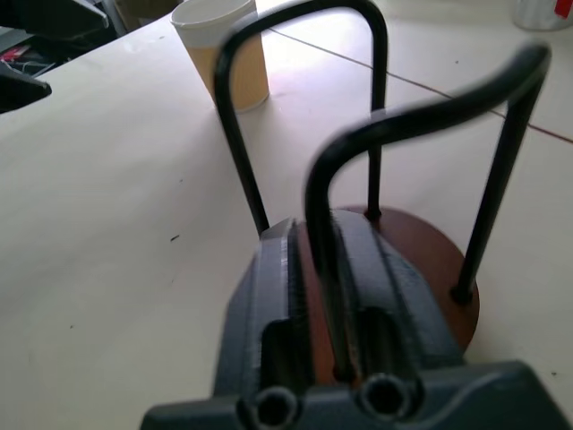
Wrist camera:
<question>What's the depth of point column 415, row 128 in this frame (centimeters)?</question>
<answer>6.1 cm.</answer>
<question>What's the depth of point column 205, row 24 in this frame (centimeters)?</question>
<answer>26.6 cm.</answer>
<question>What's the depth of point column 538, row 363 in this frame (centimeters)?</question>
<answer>14.0 cm.</answer>
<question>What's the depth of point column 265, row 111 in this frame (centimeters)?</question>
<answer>30.4 cm.</answer>
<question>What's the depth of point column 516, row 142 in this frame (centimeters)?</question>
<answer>9.5 cm.</answer>
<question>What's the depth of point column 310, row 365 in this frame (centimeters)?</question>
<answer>6.7 cm.</answer>
